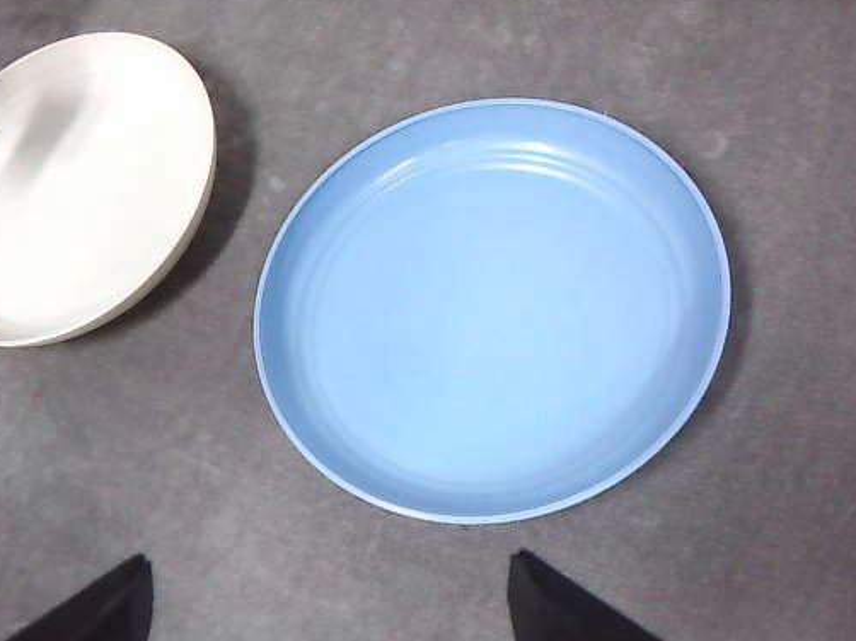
[request] Are the fingers to the right of the white plate seen at [36, 236]?
[reply] yes
[request] The blue plate seen at [491, 307] stays where it is. Does the white plate seen at [36, 236] need to be moved left or right to reach it?
[reply] right
